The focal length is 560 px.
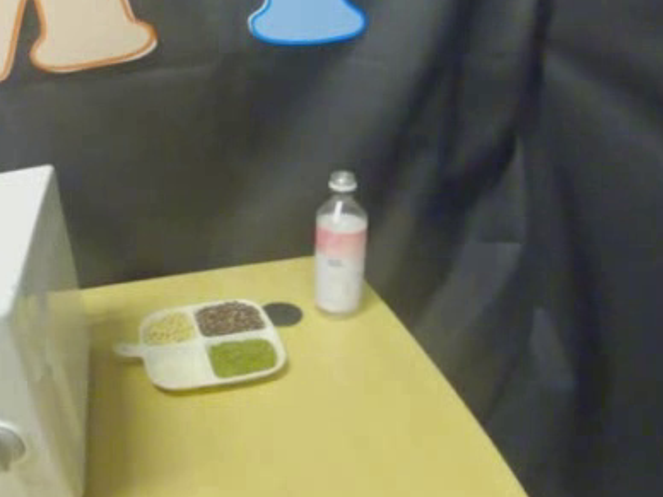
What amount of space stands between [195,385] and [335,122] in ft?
1.41

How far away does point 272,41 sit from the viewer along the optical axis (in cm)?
65.4

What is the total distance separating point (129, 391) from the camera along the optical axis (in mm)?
524

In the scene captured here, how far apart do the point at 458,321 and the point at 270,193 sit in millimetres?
422

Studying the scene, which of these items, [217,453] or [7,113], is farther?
[7,113]

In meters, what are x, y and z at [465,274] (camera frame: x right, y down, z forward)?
(0.234, 0.040, 0.924)

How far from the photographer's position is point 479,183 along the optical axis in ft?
2.83

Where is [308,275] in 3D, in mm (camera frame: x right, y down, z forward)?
(-33, 43, 775)

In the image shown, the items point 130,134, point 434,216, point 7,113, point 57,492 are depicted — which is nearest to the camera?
point 57,492

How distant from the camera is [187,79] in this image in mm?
636

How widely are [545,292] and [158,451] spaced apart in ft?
2.20

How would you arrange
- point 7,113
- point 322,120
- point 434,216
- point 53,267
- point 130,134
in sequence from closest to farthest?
point 53,267 < point 7,113 < point 130,134 < point 322,120 < point 434,216

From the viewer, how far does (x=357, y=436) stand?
490 mm

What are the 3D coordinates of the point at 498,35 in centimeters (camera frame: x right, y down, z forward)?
(28.5, -35.1, 73.6)

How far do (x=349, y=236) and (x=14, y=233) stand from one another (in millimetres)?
376

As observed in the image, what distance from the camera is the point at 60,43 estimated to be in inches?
21.69

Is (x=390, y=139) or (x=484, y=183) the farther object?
(x=484, y=183)

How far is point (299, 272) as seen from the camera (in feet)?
2.58

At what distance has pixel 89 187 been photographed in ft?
2.13

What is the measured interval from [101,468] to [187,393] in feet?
0.44

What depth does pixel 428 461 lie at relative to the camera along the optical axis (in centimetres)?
46.0

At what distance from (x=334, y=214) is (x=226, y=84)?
0.741 feet

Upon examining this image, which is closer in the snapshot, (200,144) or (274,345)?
(274,345)
